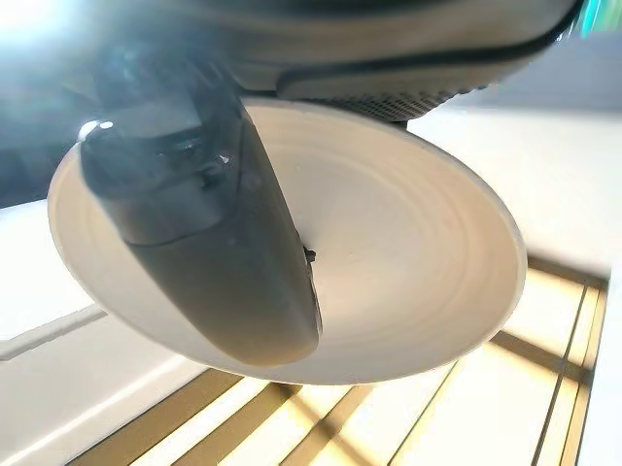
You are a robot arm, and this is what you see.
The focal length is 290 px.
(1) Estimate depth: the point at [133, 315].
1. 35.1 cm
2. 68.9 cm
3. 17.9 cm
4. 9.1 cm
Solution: 3.
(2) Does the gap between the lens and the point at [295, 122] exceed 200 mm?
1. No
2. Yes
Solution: 1.
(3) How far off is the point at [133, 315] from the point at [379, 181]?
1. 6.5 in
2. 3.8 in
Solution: 1.
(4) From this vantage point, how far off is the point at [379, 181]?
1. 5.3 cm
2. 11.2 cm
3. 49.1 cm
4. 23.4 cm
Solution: 2.
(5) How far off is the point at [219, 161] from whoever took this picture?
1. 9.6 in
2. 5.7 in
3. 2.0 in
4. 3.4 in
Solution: 3.
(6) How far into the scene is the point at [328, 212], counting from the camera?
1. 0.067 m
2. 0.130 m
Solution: 2.
